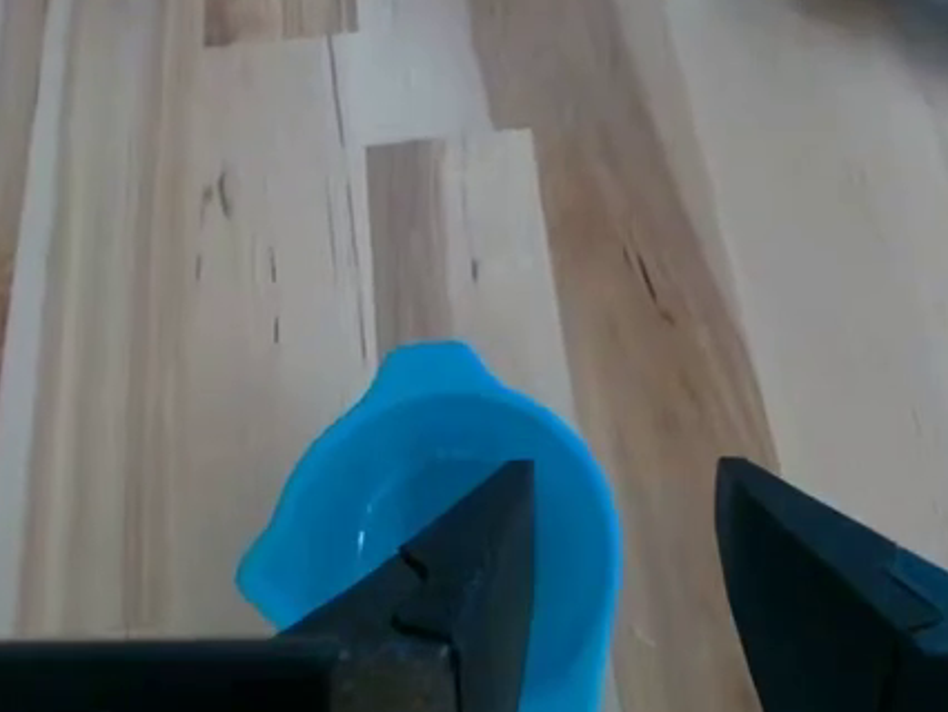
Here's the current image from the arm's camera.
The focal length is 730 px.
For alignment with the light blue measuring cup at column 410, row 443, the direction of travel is left.
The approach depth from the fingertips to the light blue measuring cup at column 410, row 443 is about 2.9 centimetres.
